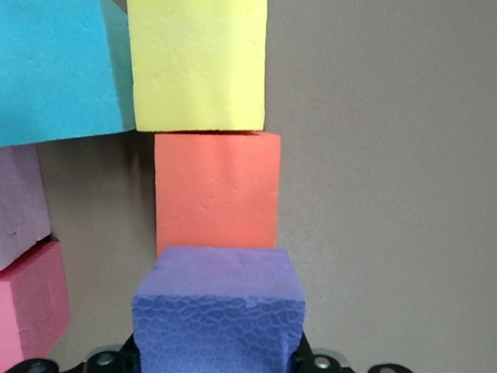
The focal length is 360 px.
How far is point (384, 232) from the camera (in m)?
0.247
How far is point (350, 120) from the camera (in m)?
0.225
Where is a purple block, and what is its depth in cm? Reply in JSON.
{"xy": [218, 312], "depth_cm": 12.2}
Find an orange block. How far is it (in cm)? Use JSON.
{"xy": [216, 179], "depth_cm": 16.6}
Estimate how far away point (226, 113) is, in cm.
16.3
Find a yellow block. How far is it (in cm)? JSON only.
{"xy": [198, 33], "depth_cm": 15.4}
